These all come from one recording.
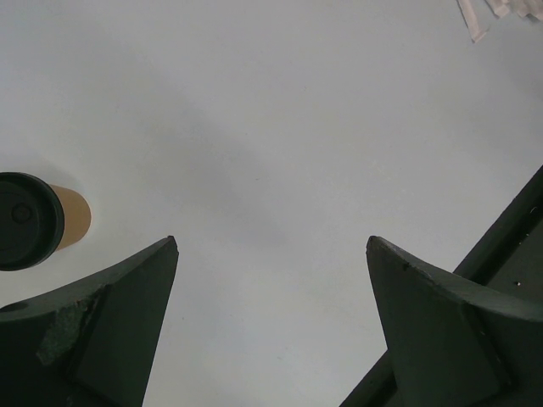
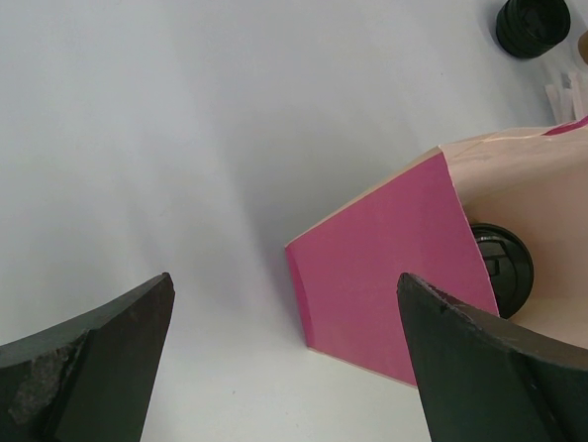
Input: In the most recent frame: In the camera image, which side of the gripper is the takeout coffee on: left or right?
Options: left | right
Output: right
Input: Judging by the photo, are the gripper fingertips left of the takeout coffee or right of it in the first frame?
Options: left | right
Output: right
